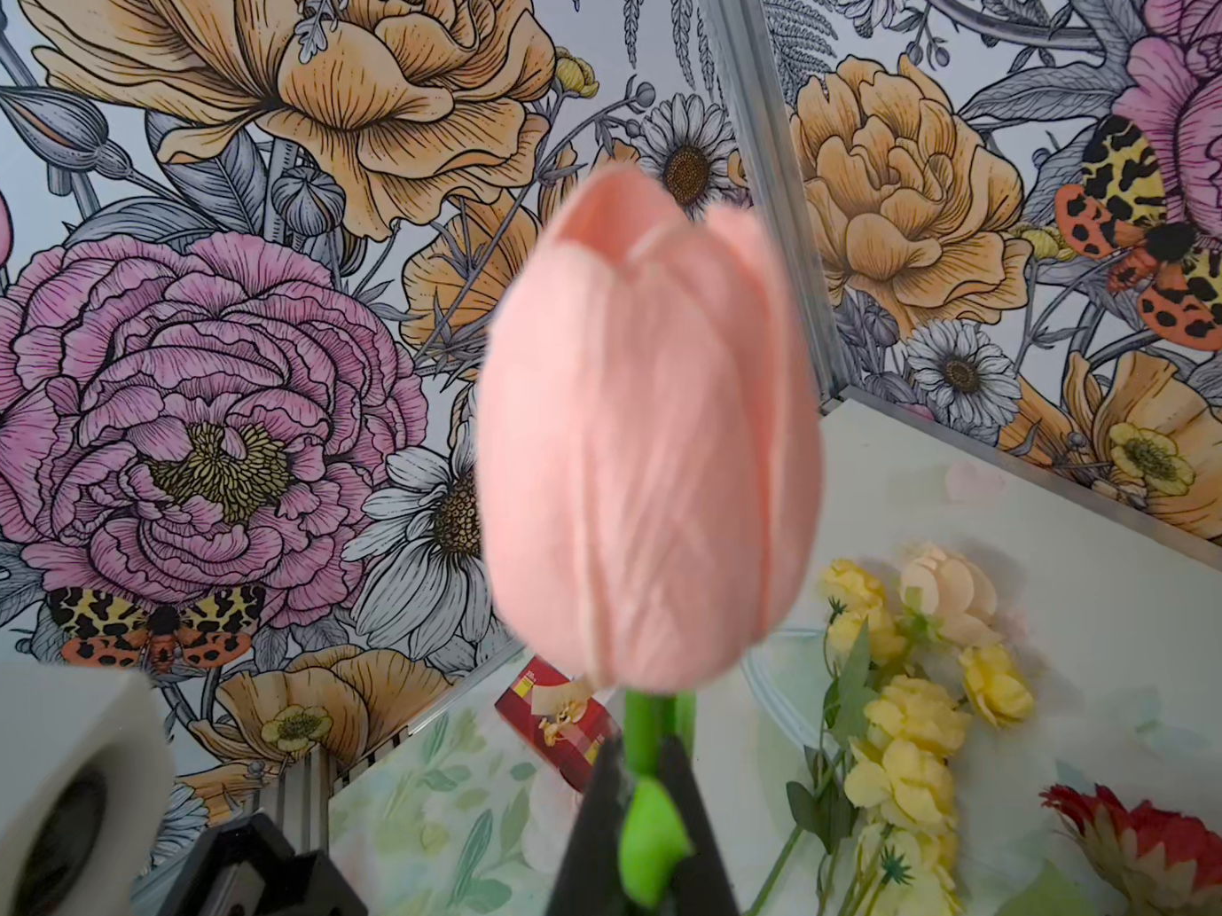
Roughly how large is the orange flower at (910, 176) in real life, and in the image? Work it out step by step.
True size ≈ 20.6 cm
Edge pixels: (888, 72), (940, 318)
Apparent size = sqrt((940 - 888)^2 + (318 - 72)^2) = 251 px
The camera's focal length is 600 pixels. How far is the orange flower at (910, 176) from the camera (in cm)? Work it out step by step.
Distance from the camera = focal length * true size / apparent size = 600 * 20.6 / 251 = 49.2 cm
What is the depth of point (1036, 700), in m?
0.41
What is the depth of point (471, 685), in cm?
65.7
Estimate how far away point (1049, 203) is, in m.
0.41
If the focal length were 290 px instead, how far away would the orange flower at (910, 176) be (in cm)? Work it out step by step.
Distance from the camera = focal length * true size / apparent size = 290 * 20.6 / 251 = 23.8 cm
